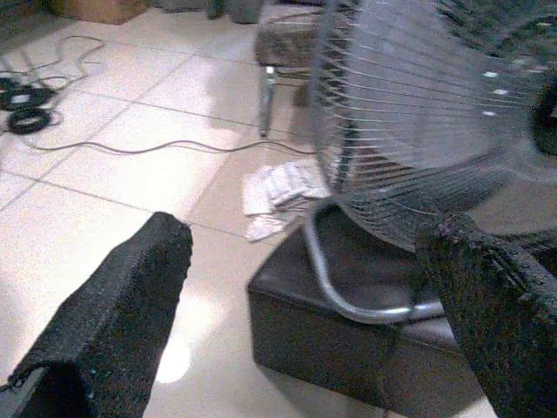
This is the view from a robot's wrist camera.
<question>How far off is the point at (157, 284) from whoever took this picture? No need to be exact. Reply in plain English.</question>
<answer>Around 74 millimeters.</answer>
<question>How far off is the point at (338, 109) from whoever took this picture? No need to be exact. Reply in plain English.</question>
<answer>Around 315 millimeters.</answer>
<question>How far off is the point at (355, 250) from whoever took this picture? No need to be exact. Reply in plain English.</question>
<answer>Around 537 millimeters.</answer>
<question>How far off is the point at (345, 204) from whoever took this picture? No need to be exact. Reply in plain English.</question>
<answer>Around 383 millimeters.</answer>
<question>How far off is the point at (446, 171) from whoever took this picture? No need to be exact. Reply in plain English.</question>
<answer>Around 338 millimeters.</answer>
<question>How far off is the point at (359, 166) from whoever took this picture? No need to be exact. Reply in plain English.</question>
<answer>Around 352 millimeters.</answer>
